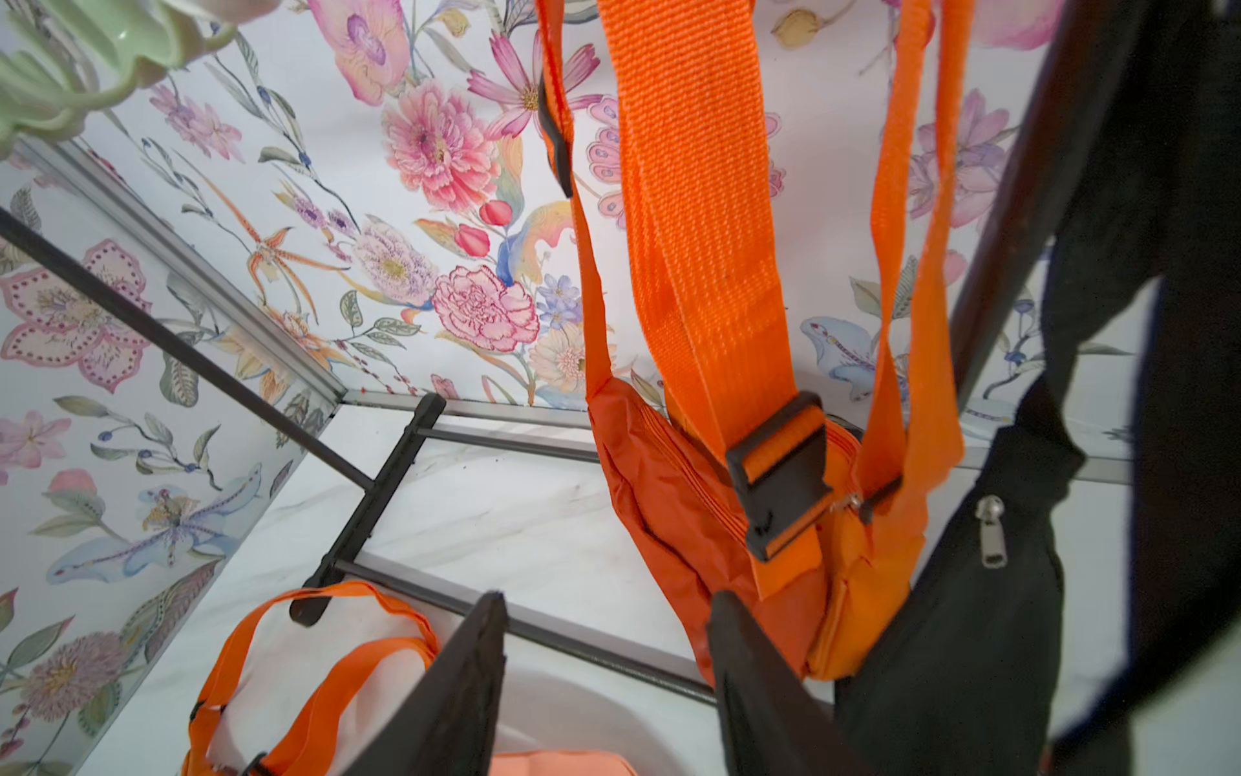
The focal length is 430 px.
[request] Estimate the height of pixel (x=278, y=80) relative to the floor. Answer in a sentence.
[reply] Its height is 41.2 cm.
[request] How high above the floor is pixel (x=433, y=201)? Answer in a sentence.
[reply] Its height is 29.1 cm.
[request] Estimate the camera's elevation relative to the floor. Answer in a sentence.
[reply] It's 44.5 cm up.
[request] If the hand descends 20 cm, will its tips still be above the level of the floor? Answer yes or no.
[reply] Yes
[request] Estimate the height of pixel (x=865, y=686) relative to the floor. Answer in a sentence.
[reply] Its height is 11.9 cm.
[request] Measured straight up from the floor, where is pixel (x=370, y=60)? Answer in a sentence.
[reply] It's 40.2 cm up.
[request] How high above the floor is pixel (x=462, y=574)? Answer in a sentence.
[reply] Its height is 0.0 cm.
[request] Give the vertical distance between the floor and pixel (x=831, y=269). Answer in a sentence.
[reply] Its height is 18.4 cm.
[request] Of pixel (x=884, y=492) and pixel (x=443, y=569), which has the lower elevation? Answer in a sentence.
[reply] It's pixel (x=443, y=569).
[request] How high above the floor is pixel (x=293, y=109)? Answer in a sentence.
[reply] It's 39.1 cm up.
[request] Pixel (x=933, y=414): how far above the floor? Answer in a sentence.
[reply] Its height is 31.3 cm.
